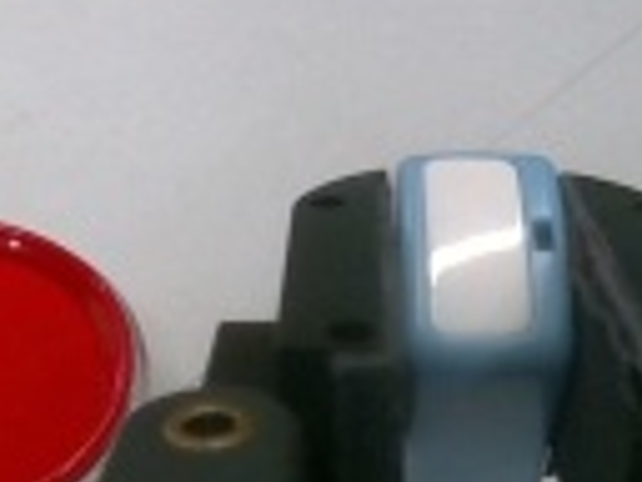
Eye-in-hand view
Prompt: Range to the small blue-and-white stamp at (478, 358)?
Response: Maybe 9.9 centimeters.

Prompt: Is it more than 30 centimeters from the camera to point (127, 328)? True or false?
Response: false

Prompt: What's the z-distance of point (484, 283) from the camera?
Response: Maybe 10.1 centimeters.

Prompt: Could you check which is nearer to the camera, point (323, 223) or point (268, 454)?
Response: Point (268, 454) is closer to the camera.

Prompt: Distance from camera to point (619, 278): does it exceed 5.6 centimeters? True or false?
Response: true

